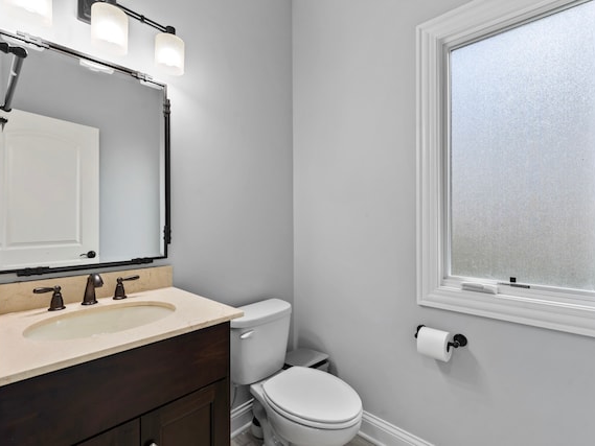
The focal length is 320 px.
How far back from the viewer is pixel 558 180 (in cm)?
128

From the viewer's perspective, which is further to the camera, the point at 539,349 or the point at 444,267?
the point at 444,267

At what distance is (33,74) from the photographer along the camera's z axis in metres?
1.16

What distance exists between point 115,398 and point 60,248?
666mm

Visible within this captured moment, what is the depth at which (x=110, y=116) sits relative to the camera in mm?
1372

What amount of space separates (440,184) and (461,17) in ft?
2.39

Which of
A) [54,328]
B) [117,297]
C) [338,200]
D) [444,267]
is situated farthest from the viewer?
[338,200]

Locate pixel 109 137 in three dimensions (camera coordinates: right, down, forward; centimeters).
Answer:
(-81, -37, 137)

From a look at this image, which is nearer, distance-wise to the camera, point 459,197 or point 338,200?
point 459,197

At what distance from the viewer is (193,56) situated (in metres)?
1.62

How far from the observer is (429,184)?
1.53 meters

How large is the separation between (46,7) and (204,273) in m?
1.23

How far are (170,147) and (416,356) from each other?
5.14ft

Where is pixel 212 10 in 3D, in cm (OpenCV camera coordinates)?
(-45, -112, 170)

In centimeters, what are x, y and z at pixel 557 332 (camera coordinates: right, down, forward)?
(98, 41, 123)

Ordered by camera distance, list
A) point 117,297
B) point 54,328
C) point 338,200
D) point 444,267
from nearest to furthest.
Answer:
point 54,328
point 117,297
point 444,267
point 338,200

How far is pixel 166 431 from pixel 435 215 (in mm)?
1362

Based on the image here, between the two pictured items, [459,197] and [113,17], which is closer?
[113,17]

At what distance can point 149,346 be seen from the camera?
0.94 meters

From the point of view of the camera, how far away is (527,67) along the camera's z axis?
1.35 meters

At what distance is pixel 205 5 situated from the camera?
167 cm

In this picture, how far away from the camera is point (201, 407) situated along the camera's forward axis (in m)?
1.08

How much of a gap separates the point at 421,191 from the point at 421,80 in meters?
0.52
